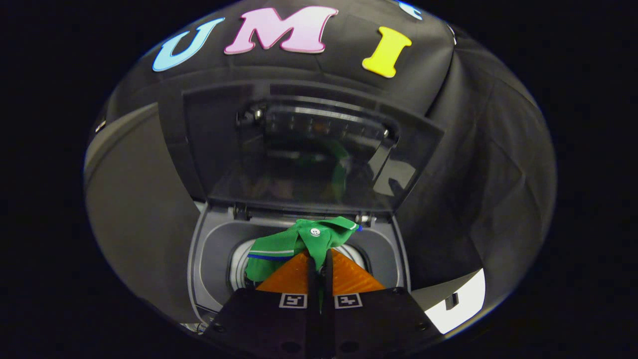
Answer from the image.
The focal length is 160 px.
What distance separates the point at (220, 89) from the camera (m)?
Looks like 0.135m.

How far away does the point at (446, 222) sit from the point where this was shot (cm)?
That's 63.4cm.

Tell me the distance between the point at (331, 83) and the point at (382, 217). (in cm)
I'd say 56.2cm.

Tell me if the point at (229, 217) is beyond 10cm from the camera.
yes

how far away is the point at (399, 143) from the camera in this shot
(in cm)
It's about 21.8cm away.

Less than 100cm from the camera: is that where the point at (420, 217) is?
yes

